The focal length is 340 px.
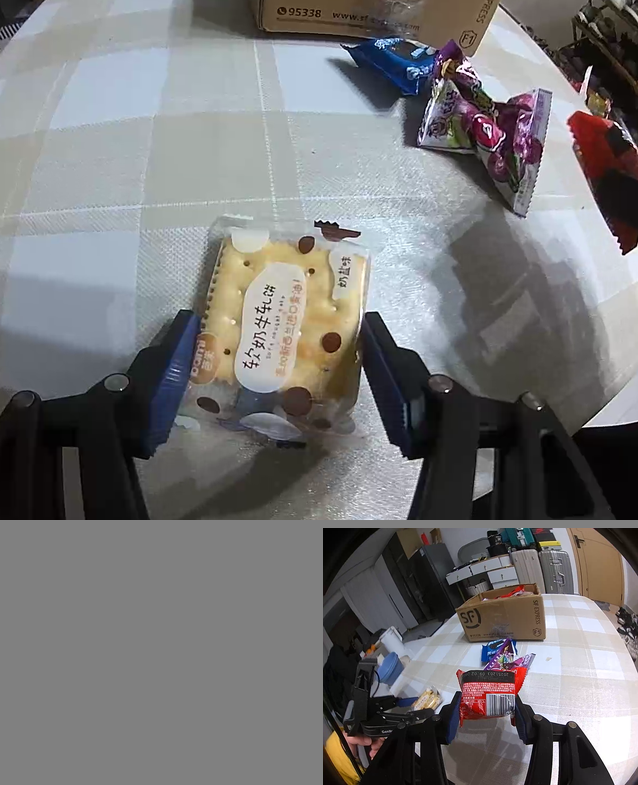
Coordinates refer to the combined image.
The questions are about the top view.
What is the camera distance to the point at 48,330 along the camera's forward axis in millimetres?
124

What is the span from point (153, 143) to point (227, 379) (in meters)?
0.150

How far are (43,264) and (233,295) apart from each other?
0.114 m

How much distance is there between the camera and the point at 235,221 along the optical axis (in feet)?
0.560

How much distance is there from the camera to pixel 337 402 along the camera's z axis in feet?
0.394

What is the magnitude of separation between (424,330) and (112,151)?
0.695ft

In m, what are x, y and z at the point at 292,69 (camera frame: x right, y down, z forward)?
(-0.018, -0.152, 0.236)

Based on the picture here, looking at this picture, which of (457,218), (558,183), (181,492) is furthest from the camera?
(558,183)

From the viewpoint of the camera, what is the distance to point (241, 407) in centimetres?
11.4

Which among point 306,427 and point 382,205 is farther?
point 382,205

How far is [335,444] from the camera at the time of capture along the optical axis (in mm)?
135

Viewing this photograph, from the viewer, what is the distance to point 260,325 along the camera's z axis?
4.96 inches

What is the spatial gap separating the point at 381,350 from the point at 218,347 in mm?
60

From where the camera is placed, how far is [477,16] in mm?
246

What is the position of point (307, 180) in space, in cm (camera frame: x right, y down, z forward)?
(-0.6, -4.6, 19.3)

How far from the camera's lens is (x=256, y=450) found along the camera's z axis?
12.7 cm
